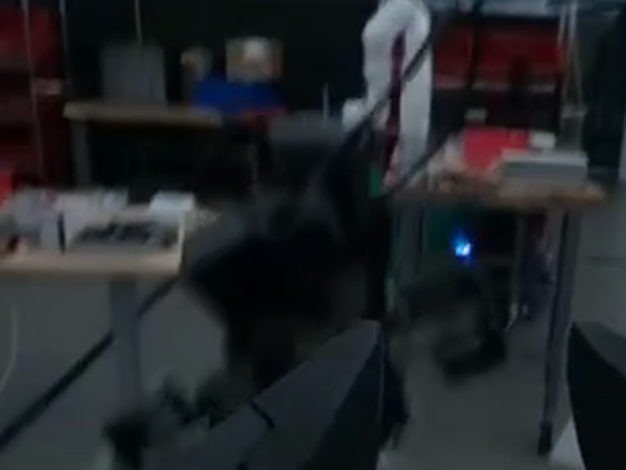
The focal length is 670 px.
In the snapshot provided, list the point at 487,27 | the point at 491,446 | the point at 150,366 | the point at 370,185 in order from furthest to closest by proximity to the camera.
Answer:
1. the point at 487,27
2. the point at 150,366
3. the point at 491,446
4. the point at 370,185

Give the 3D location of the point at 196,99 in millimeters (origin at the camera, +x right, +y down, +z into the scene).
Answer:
(-783, -938, 4823)

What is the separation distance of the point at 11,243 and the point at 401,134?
1.34 m

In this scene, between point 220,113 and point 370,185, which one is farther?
point 220,113

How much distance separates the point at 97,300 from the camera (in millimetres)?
4092

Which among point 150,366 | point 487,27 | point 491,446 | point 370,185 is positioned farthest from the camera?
point 487,27

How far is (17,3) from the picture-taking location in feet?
15.31

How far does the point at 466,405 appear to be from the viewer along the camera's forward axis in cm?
288.3

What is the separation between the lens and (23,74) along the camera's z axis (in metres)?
4.71

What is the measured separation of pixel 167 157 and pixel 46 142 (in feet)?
2.56

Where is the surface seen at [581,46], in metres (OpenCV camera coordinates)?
(2.164, -1.529, 5.090)

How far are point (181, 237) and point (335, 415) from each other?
240.9cm

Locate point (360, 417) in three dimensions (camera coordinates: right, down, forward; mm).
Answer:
(6, 23, 84)

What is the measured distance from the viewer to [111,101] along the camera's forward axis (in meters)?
4.70

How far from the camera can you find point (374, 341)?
3.84 inches

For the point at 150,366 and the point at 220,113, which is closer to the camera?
the point at 150,366

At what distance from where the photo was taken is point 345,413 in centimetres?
7.4

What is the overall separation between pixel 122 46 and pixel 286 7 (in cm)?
117.1

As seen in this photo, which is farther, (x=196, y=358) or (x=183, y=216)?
(x=196, y=358)

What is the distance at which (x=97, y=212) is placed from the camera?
258.5 centimetres

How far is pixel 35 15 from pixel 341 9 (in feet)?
6.67

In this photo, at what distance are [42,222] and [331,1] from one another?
3.22 m

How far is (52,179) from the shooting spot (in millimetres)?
4814
